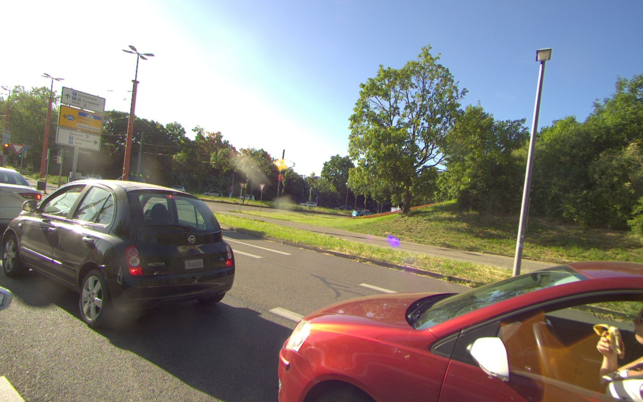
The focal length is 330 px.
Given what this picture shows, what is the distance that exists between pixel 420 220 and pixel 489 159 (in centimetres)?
555

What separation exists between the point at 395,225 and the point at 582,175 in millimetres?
10550

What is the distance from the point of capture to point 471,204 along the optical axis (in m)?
22.0

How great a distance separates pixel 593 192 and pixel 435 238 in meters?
8.17

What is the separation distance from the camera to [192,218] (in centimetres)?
406

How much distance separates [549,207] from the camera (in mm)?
17933

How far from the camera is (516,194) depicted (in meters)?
19.4

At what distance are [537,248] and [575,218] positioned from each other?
3.71 meters

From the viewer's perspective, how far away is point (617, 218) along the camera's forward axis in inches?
631

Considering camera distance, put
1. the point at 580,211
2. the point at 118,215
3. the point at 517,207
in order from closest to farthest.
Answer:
the point at 118,215, the point at 580,211, the point at 517,207

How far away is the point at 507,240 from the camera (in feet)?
54.6

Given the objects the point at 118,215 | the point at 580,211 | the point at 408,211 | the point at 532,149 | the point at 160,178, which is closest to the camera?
the point at 118,215

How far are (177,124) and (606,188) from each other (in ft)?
250

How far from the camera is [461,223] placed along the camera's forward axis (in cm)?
1976

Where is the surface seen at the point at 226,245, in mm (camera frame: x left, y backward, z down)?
(1290, -4427, 453)

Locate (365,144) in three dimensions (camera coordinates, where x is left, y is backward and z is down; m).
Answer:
(-2.96, -22.89, -4.35)

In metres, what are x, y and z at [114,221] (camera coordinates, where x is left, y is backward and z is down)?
(2.65, -4.19, 0.14)

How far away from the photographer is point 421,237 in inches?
738

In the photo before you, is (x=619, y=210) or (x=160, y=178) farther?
(x=160, y=178)

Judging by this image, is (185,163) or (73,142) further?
(185,163)

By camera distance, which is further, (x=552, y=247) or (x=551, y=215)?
(x=551, y=215)

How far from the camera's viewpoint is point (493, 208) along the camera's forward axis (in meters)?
20.4

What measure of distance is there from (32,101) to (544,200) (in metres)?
87.8
